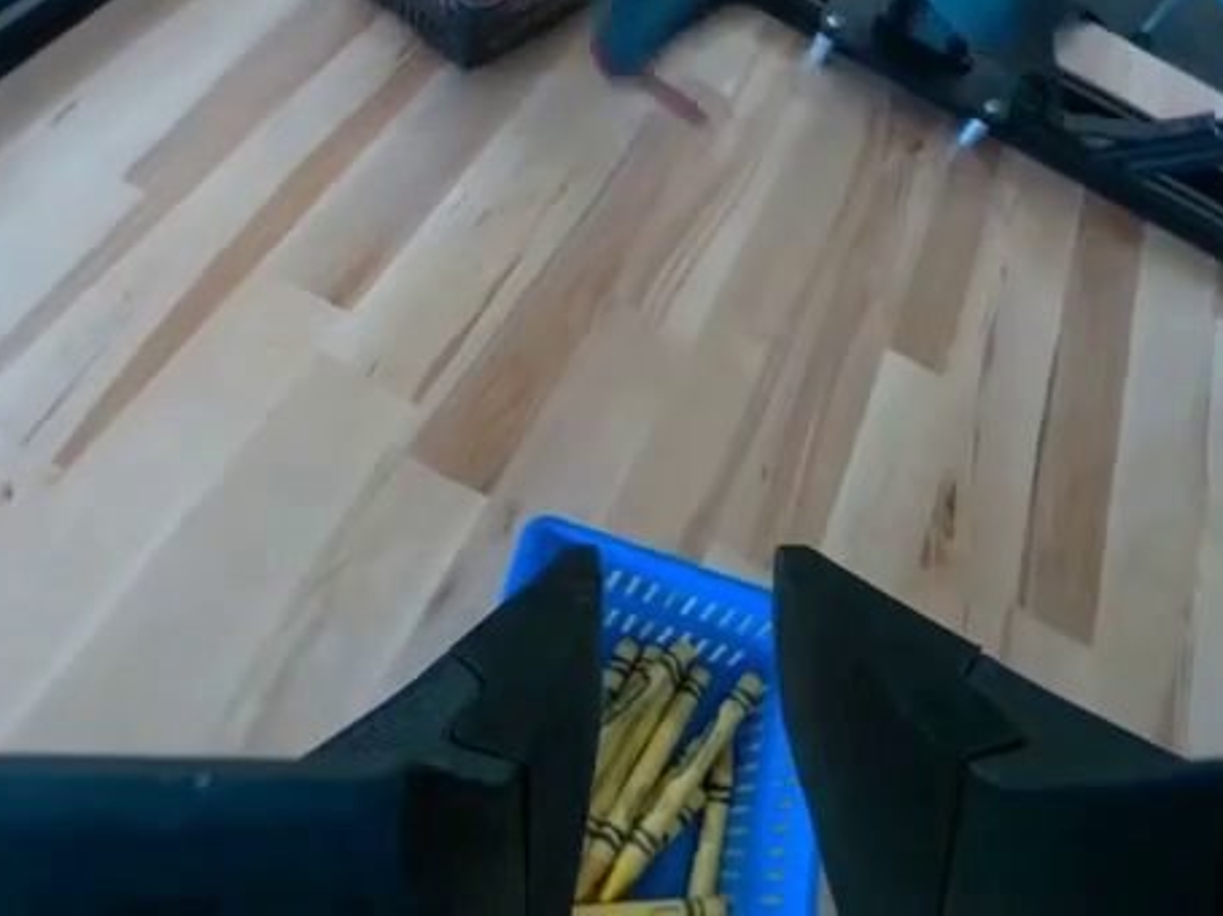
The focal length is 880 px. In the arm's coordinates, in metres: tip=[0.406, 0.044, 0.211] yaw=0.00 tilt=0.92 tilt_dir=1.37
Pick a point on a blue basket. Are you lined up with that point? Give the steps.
Blue basket: pixel (674, 602)
Spot straight below the gripper: (488, 825)
Gap right in the image ≈ 0.055 m
Gap up in the image ≈ 0.069 m
Image right, in the arm's axes = (cos(yaw), sin(yaw)) = (cos(0.00), sin(0.00)) = (1.000, 0.000)
Image up, in the arm's axes = (-sin(yaw), cos(yaw)) = (0.000, 1.000)
Move = gap right × image right + gap up × image up = 0.055 × (1.000, 0.000) + 0.069 × (0.000, 1.000) = (0.055, 0.069) m
Target = tip + move = (0.406, 0.044) + (0.055, 0.069) = (0.461, 0.113) m
Length of the move = √(0.055² + 0.069²) = 0.088 m
Lined up (within 0.02 m)? 0.088 ≥ 0.02, so no
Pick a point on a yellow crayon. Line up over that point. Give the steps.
Yellow crayon: pixel (639, 849)
Spot straight below the gripper: (488, 825)
Gap right in the image ≈ 0.049 m
Gap up in the image ≈ -0.008 m
Image right, in the arm's axes = (cos(yaw), sin(yaw)) = (cos(0.00), sin(0.00)) = (1.000, 0.000)
Image up, in the arm's axes = (-sin(yaw), cos(yaw)) = (0.000, 1.000)
Move = gap right × image right + gap up × image up = 0.049 × (1.000, 0.000) + (-0.008) × (0.000, 1.000) = (0.049, -0.008) m
Target = tip + move = (0.406, 0.044) + (0.049, -0.008) = (0.455, 0.036) m
Length of the move = √(0.049² + (-0.008)²) = 0.050 m
Lined up to begin with (within 0.02 m)? 0.050 ≥ 0.02, so no
